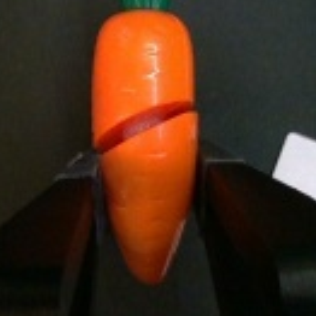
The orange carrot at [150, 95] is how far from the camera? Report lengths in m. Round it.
0.12
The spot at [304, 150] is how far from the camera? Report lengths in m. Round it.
0.17
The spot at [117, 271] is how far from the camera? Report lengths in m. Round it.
0.19
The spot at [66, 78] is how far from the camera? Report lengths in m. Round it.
0.17
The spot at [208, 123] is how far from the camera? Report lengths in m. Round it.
0.18
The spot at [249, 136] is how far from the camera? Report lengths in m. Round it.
0.18
